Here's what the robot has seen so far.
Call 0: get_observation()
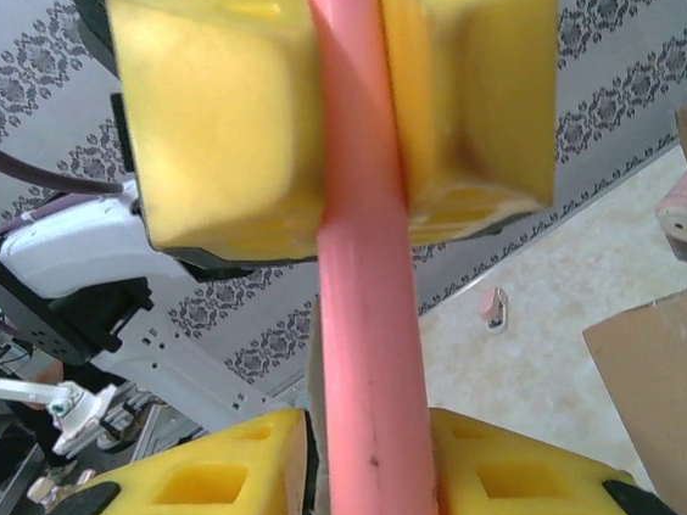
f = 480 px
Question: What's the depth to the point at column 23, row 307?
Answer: 0.369 meters

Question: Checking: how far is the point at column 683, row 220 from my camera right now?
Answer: 0.467 meters

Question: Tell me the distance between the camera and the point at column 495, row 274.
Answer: 0.717 meters

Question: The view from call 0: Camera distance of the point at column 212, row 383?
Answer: 0.458 meters

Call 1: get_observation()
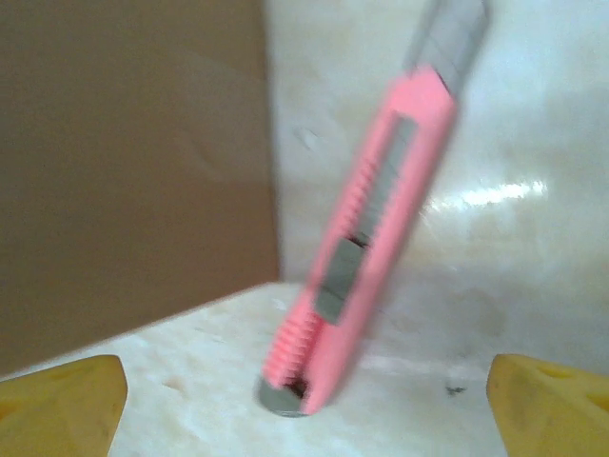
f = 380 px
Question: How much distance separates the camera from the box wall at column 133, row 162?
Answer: 0.113 meters

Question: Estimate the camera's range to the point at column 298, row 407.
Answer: 0.162 meters

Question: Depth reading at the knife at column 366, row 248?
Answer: 0.141 meters

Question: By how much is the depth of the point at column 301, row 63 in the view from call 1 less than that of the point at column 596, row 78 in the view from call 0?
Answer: 0.543 meters

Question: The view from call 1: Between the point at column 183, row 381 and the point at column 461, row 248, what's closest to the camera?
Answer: the point at column 461, row 248

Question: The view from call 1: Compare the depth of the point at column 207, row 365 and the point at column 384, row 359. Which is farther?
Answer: the point at column 207, row 365

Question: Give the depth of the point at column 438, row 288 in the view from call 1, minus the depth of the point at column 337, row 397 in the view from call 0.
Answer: 0.070 meters

